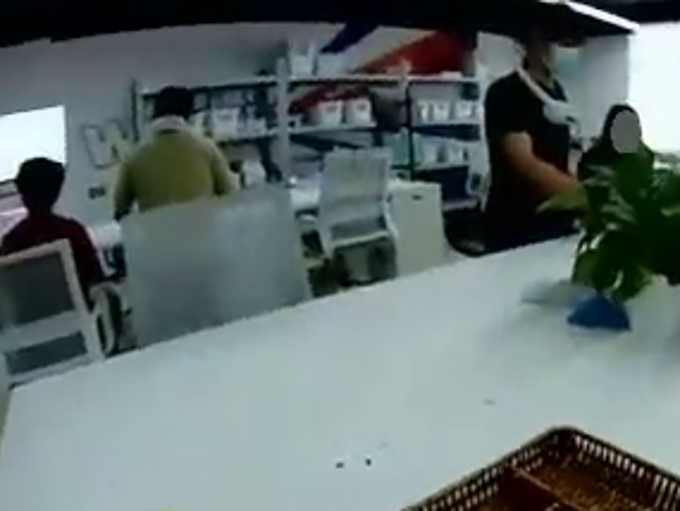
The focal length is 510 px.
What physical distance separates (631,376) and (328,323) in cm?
59.8

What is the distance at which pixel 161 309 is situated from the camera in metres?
1.186

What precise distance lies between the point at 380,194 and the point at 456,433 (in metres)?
2.555

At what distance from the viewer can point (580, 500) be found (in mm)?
423

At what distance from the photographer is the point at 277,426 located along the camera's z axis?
0.670 metres

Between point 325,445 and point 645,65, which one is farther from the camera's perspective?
point 645,65

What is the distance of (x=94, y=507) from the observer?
517mm

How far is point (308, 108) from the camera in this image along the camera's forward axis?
5.566 m

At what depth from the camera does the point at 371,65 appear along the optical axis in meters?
5.737

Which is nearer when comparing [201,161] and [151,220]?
[151,220]

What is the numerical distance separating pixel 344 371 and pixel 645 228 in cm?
53.7

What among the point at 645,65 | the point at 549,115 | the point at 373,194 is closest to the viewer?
the point at 549,115

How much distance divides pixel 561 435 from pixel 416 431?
19.3 centimetres

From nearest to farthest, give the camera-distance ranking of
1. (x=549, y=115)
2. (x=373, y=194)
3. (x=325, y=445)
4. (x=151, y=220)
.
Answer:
1. (x=325, y=445)
2. (x=151, y=220)
3. (x=549, y=115)
4. (x=373, y=194)

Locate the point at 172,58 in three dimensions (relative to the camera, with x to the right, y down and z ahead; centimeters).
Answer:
(-197.1, -215.9, 514.9)

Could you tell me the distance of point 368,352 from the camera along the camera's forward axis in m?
0.868

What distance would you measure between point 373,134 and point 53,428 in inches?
213.89

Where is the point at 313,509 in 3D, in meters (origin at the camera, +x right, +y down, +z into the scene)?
(-0.040, 0.268, 0.494)

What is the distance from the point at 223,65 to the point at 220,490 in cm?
549.6

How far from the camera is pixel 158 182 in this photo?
2.290 meters

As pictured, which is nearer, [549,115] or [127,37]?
[549,115]

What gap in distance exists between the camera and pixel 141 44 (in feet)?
16.372

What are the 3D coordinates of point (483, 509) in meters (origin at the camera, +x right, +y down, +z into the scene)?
(0.133, 0.255, 0.444)
